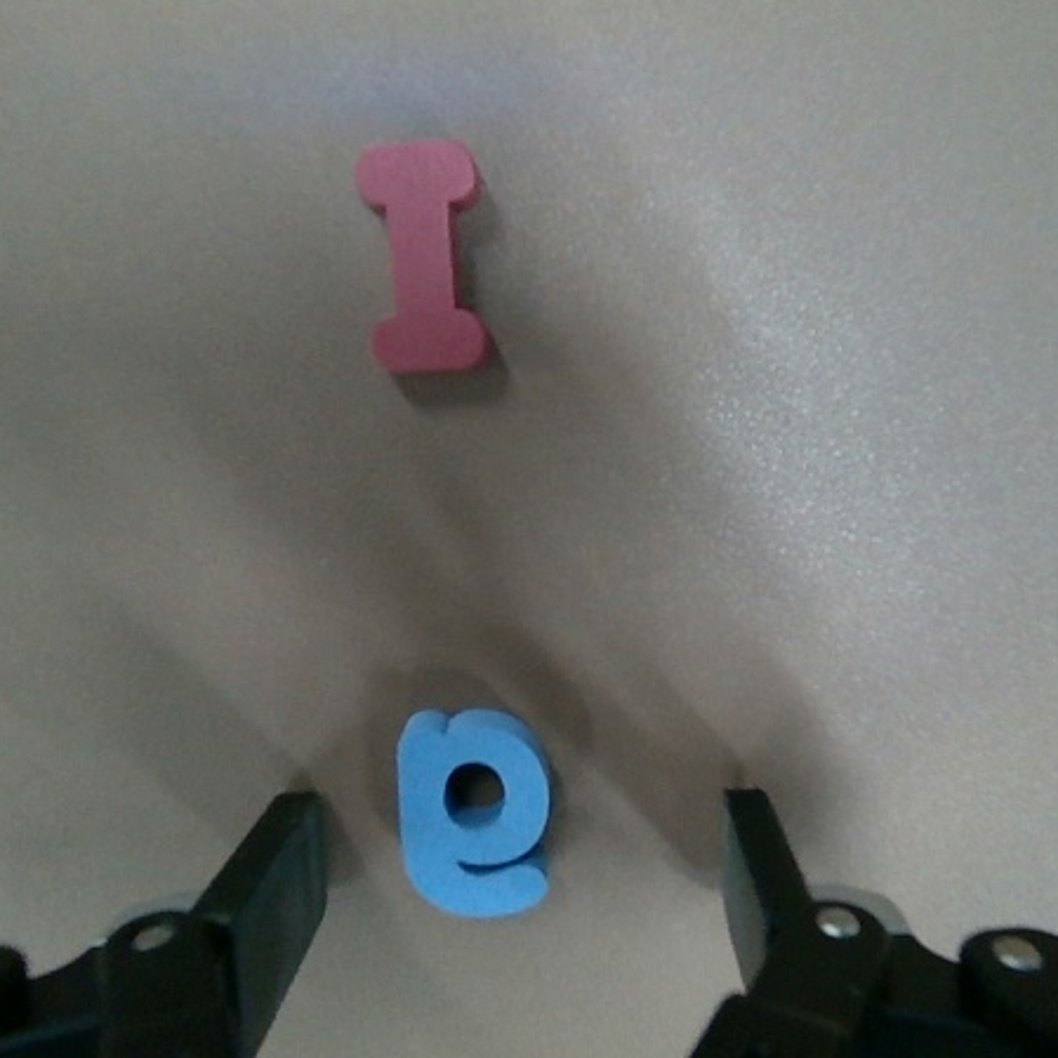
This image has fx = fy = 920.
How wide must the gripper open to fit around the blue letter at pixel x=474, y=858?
2.3 cm
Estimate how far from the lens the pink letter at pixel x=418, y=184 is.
12.7 cm
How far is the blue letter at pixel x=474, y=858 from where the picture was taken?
14.2 cm
